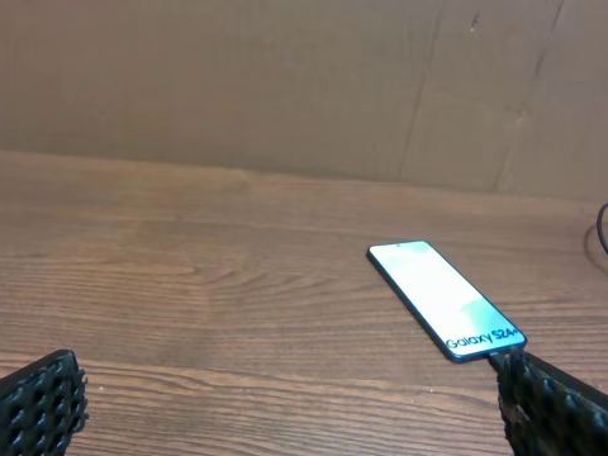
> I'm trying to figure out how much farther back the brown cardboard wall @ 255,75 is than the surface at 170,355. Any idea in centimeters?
25.9 cm
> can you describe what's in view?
a flat rectangular item with a pale blue face and black edges, marked galaxy s24+, lies on a brown wood-grain surface. a plain brownish panel stands behind it, and a bit of thin dark cable shows at the right edge. two black textured gripper fingers poke in from the bottom corners.
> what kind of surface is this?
a brown wood-grain tabletop
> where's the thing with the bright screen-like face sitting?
it's lying flat on the wooden table, near the right gripper finger.
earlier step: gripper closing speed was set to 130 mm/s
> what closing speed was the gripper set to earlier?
130 mm/s
